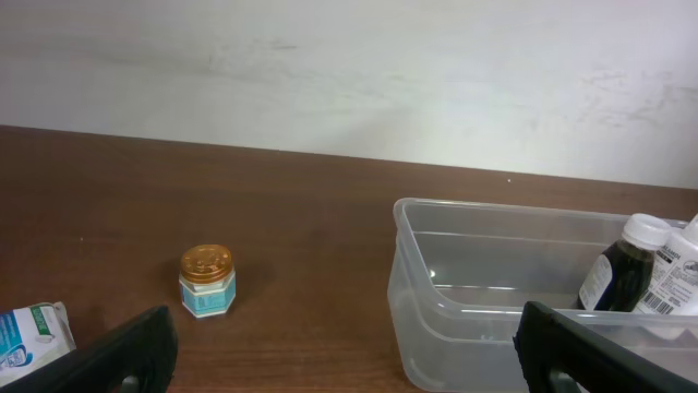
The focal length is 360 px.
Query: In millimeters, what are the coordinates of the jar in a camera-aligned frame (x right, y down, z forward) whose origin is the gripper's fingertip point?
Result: (-110, 25, 180)
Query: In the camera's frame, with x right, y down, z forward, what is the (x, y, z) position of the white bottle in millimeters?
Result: (297, 94, 325)
